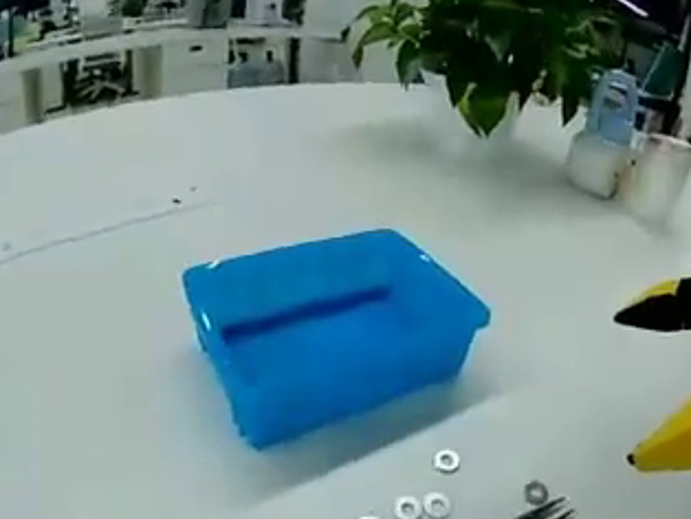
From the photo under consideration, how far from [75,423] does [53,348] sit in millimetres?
79

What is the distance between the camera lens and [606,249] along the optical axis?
1.593 feet

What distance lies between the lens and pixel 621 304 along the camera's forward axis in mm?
395

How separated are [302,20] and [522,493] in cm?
271.8

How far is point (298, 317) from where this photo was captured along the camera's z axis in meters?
0.338

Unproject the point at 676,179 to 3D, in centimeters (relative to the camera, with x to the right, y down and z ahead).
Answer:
(46.8, -12.9, 53.2)

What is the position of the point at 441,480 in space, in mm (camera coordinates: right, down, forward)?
(53, 123, 234)

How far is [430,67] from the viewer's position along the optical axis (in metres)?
0.590

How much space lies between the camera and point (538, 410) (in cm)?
28.0

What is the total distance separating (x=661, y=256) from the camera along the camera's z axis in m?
0.494

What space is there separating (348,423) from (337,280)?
12.1 centimetres

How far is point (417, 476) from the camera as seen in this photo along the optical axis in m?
0.236

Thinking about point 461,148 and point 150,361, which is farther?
point 461,148

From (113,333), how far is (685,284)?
1.272ft

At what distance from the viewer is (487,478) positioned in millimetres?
236

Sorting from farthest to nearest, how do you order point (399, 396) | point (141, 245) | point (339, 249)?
point (141, 245) → point (339, 249) → point (399, 396)

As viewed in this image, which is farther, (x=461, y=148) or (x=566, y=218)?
(x=461, y=148)

